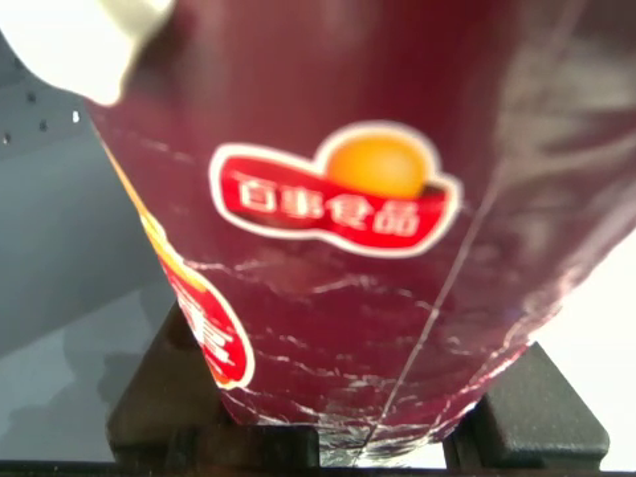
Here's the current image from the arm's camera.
(1) Estimate the distance from the camera to the spot at pixel column 174, row 406. Reply in plain English.
Solution: Judging by eye, the spot at pixel column 174, row 406 is 2.8 inches from the camera.
(2) Calculate the distance from the spot at pixel column 153, row 270 to the spot at pixel column 512, row 449. Reply in plain English.
Solution: Straight-line distance, the spot at pixel column 153, row 270 to the spot at pixel column 512, row 449: 9.6 inches.
(3) The spot at pixel column 167, row 296 is how far from the camera? Reply in plain English.
Solution: The camera depth at the spot at pixel column 167, row 296 is 10.4 inches.
(4) Depth reading at the spot at pixel column 512, row 449? Reply in plain English.
Solution: The camera is separated from the spot at pixel column 512, row 449 by 2.6 inches.
(5) The spot at pixel column 539, row 427 and the spot at pixel column 96, row 436: which of them is farther from the lens? Reply in plain English.
Solution: Comparing the spot at pixel column 539, row 427 with the spot at pixel column 96, row 436, the object at greater depth is the spot at pixel column 96, row 436.
